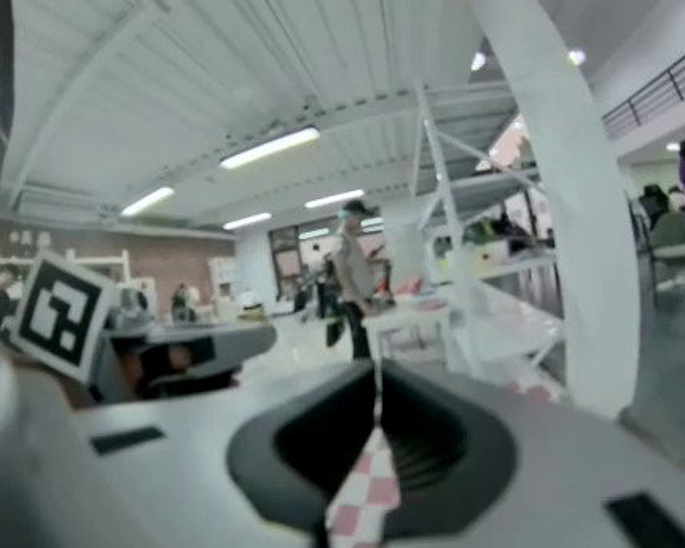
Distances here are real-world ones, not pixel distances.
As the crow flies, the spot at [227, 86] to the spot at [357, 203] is 5.4ft.
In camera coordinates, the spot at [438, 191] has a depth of 3.4ft.
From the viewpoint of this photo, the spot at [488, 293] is 6.5ft away.
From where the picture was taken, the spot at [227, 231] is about 16.9ft away.
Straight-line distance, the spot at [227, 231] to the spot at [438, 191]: 16.9ft.
